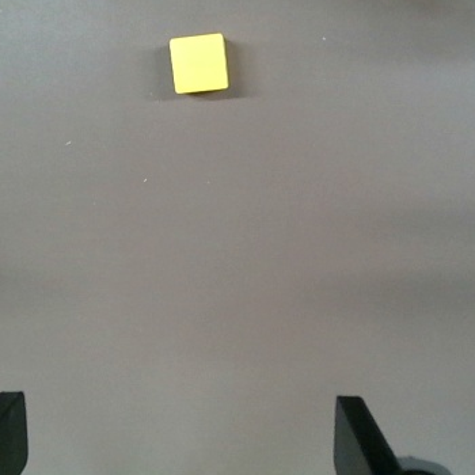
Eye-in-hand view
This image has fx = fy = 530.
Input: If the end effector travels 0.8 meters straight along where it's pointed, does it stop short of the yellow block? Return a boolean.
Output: false
